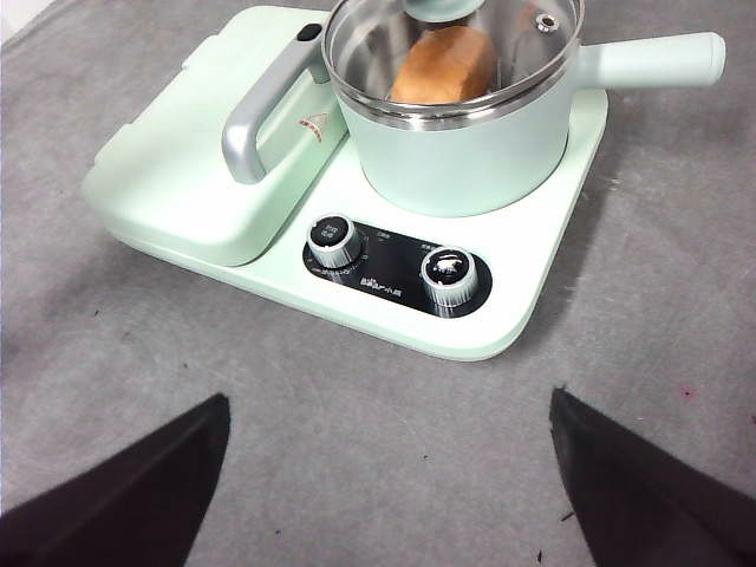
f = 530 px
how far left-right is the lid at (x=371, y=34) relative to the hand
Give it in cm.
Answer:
left: 1cm
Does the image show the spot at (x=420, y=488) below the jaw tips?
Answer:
yes
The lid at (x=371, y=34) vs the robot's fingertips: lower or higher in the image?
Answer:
higher
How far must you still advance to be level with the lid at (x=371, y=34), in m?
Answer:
0.28m
